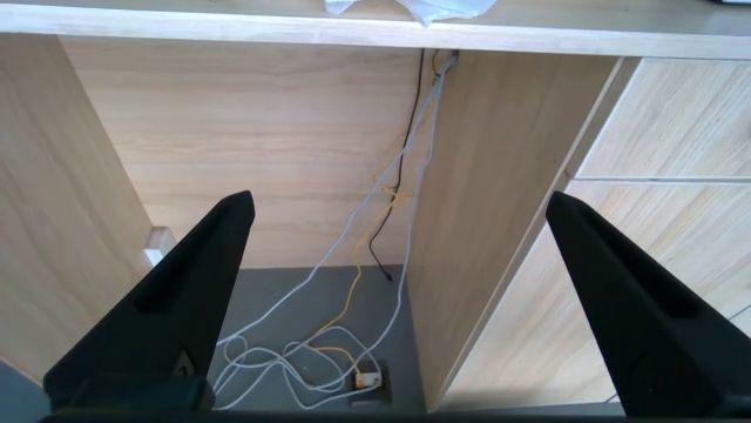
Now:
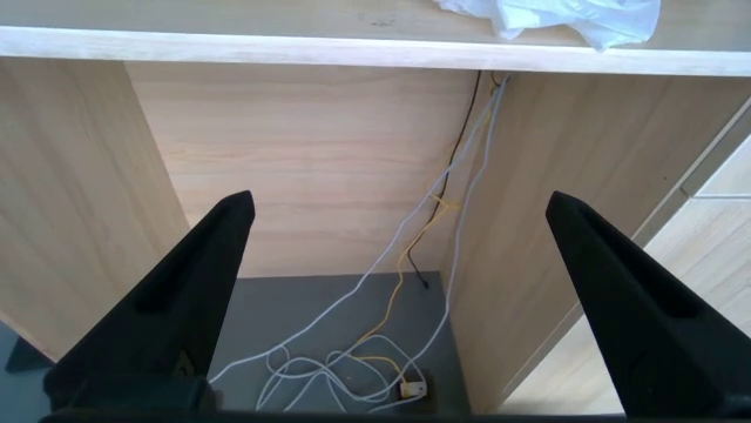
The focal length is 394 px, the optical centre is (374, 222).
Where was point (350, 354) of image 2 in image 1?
[307, 344]
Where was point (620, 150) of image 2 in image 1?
[525, 135]
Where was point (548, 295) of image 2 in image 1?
[477, 283]
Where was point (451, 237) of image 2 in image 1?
[411, 230]
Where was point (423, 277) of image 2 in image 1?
[385, 270]
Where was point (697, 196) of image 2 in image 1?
[577, 178]
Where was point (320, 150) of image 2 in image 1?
[271, 141]
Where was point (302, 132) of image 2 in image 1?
[250, 122]
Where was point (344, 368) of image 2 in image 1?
[301, 358]
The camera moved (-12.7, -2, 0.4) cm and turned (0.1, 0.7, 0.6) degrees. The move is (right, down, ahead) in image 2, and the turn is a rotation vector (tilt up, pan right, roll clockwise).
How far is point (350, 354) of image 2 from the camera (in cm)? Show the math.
In image 1: (307, 344)
Lens distortion: small
Without the rotation = (307, 344) rotated by (-0.1, -0.7, -0.6) degrees = (303, 346)
Disparity in x = 303 - 350 = -47 px
Pixels from centre = 303 - 374 = -71 px
Depth = (focal length * move right - pixels from centre * move ahead) / disparity = (394 * (-12.7) - (-71) * 0.4) / (-47) = (-5003.8 - (-28.4)) / (-47) = -4975.4 / (-47) = 105.9 cm
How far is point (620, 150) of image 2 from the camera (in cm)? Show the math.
In image 1: (525, 135)
Lens distortion: small
Without the rotation = (525, 135) rotated by (-0.1, -0.7, -0.6) degrees = (519, 135)
Disparity in x = 519 - 620 = -101 px
Pixels from centre = 519 - 374 = 145 px
Depth = (focal length * move right - pixels from centre * move ahead) / disparity = (394 * (-12.7) - 145 * 0.4) / (-101) = (-5003.8 - 58) / (-101) = -5061.8 / (-101) = 50.1 cm
